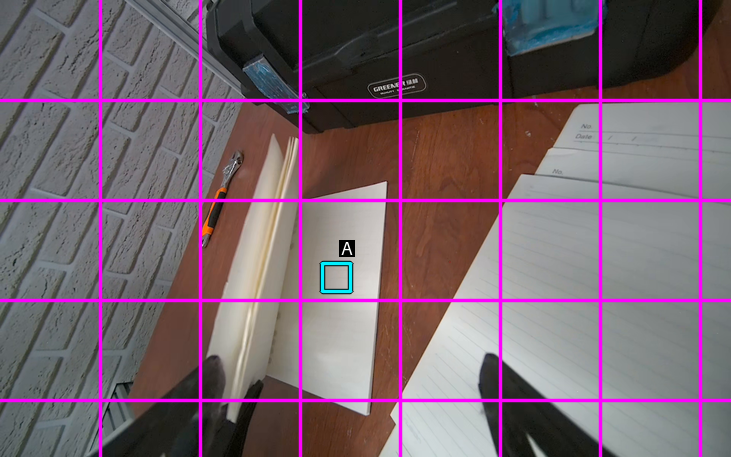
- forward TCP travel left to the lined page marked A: 167mm
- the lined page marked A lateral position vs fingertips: left by 21mm
